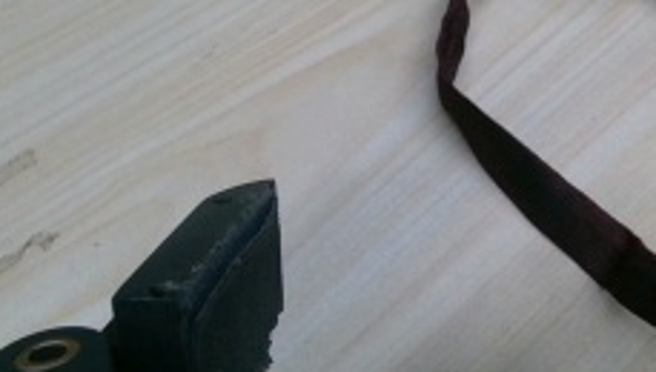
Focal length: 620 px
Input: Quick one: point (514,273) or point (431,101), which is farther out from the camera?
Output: point (431,101)
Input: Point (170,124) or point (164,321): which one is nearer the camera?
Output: point (164,321)
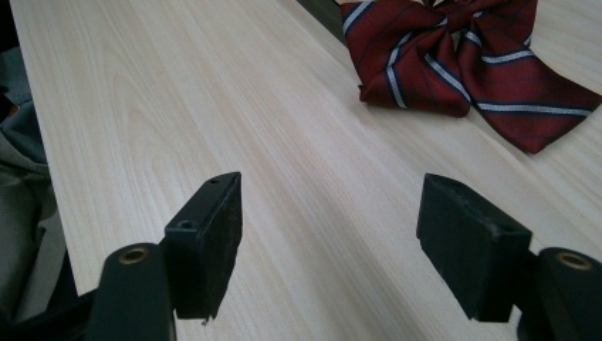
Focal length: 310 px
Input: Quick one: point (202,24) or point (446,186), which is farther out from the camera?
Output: point (202,24)
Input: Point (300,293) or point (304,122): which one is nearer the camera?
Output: point (300,293)
